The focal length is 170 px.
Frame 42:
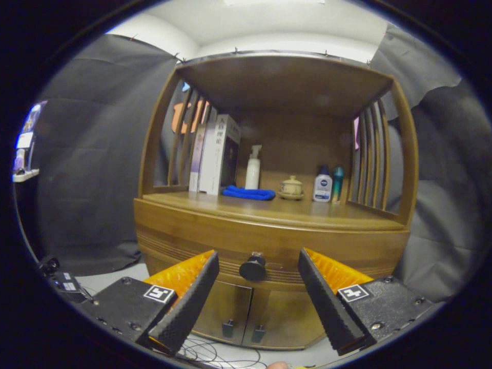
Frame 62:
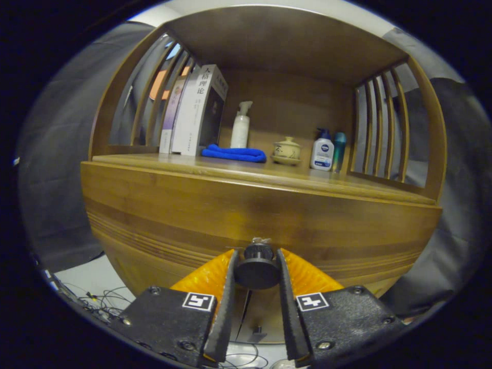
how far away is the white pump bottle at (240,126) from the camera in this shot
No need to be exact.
Around 43 centimeters.

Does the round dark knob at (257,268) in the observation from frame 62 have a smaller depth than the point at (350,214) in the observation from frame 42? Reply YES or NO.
YES.

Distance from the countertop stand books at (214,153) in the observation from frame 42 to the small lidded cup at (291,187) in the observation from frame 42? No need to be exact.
Around 26 centimeters.

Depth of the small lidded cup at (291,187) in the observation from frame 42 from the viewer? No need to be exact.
Around 50 centimeters.

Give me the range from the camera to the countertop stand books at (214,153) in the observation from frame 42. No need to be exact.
Around 47 centimeters.

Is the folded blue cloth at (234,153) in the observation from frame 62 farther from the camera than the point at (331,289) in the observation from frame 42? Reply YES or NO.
YES.

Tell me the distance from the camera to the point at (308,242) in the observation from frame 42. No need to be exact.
Around 22 centimeters.

